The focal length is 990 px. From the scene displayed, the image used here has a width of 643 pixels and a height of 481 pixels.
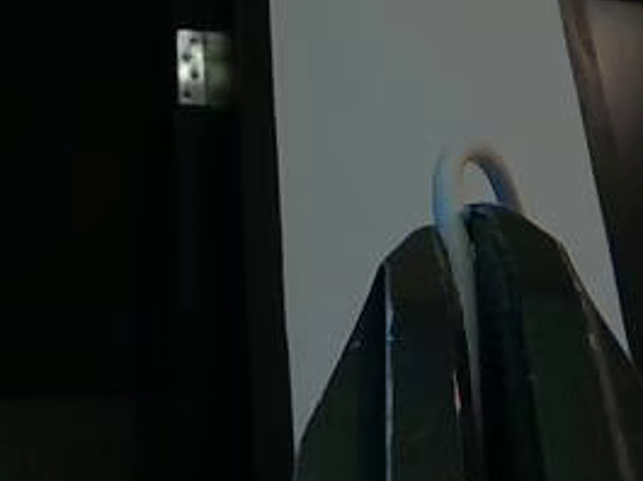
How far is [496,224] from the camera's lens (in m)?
0.099

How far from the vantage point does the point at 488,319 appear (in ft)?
0.284

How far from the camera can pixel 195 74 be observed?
92.8 centimetres

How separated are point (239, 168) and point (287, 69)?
0.343 feet

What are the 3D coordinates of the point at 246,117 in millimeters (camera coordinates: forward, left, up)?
(901, 68, 113)

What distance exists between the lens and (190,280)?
869 mm

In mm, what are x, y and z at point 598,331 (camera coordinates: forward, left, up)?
(84, -24, -8)

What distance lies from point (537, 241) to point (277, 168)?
31.13 inches

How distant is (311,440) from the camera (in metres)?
0.084

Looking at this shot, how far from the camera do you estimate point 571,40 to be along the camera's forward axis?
1034mm

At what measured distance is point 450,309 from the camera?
8.8 cm

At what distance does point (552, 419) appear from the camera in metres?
0.074

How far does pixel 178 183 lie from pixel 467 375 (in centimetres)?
82.1

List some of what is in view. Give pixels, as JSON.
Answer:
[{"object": "thin pale cable", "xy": [476, 171]}]
